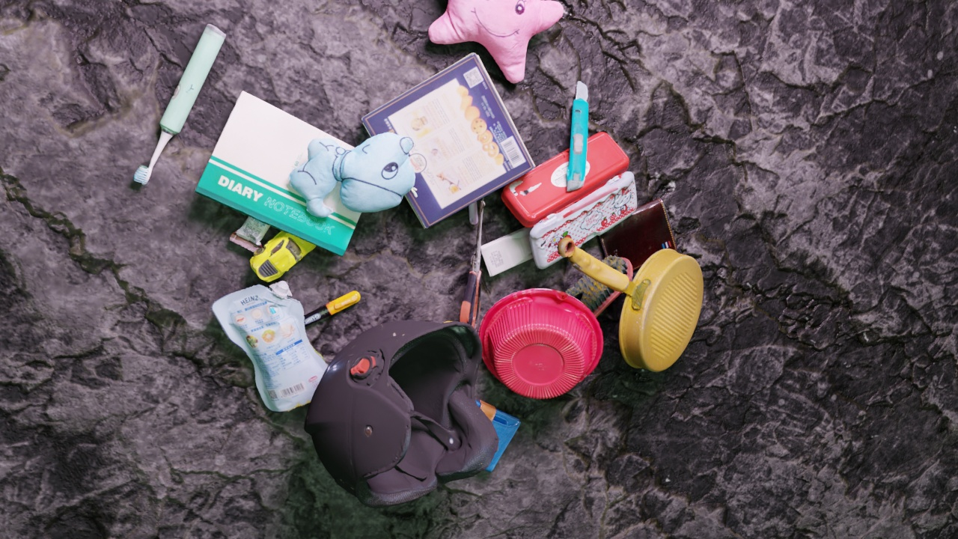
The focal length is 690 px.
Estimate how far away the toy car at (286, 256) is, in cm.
94.7
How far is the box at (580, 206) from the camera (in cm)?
103.1
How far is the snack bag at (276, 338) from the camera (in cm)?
97.1
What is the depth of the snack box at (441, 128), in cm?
96.5
